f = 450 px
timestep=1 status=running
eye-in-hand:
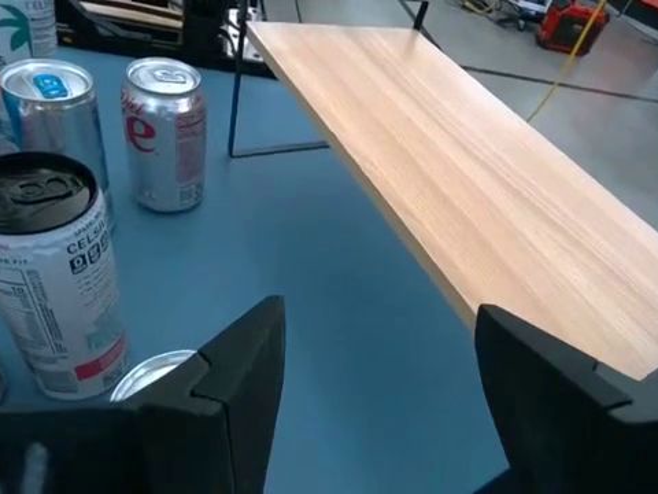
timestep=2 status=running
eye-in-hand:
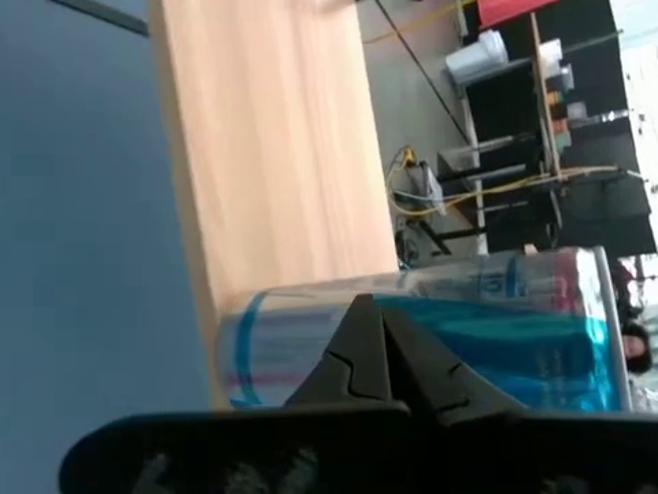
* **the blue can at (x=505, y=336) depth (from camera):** 132 millimeters
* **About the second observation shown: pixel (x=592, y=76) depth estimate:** 4023 millimeters
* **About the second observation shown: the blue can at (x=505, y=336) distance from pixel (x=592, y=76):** 4857 millimeters
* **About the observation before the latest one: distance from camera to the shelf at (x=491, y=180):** 313 millimeters
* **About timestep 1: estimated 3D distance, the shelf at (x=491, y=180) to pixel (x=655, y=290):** 124 millimeters
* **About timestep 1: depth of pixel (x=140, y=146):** 369 millimeters
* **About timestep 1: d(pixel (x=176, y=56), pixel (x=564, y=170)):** 528 millimeters
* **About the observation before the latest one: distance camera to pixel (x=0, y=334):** 306 millimeters
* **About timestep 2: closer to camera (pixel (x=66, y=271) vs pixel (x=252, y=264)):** Pixel (x=252, y=264)
